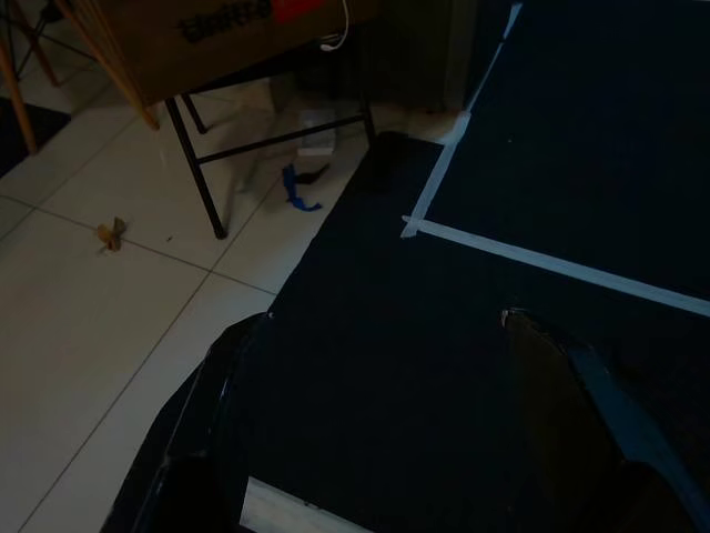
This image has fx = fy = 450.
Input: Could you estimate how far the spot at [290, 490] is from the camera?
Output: 69.3cm.
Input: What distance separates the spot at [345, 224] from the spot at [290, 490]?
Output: 54.3cm.
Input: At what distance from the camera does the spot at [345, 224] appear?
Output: 101.2cm.
